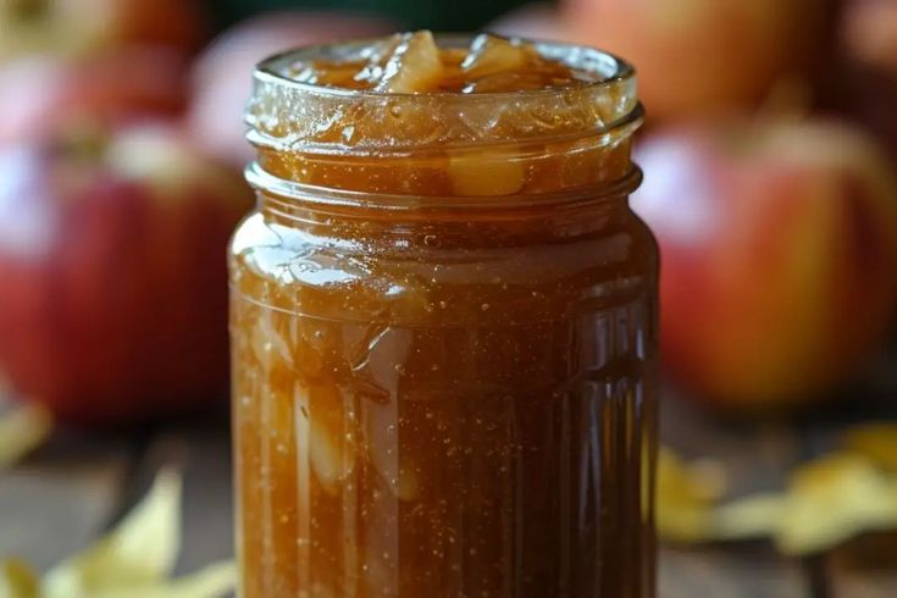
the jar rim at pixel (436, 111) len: 6.8 centimetres
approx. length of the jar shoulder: 7.4 centimetres
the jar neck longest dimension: 6.4 centimetres
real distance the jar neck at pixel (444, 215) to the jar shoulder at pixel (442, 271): 1.0 centimetres
